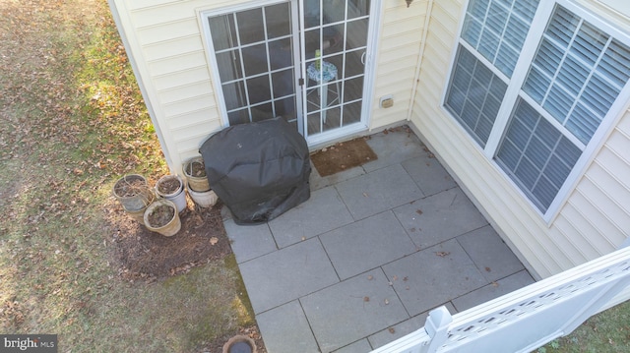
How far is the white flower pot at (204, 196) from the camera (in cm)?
542.6
